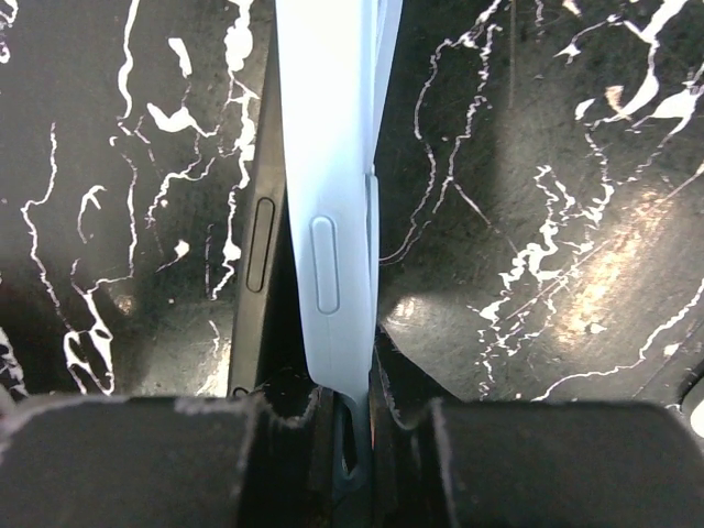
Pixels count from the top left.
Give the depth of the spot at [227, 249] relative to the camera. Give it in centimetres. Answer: 16.2 cm
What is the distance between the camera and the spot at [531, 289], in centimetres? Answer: 14.9 cm
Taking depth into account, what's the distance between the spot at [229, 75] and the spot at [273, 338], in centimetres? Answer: 9.3 cm
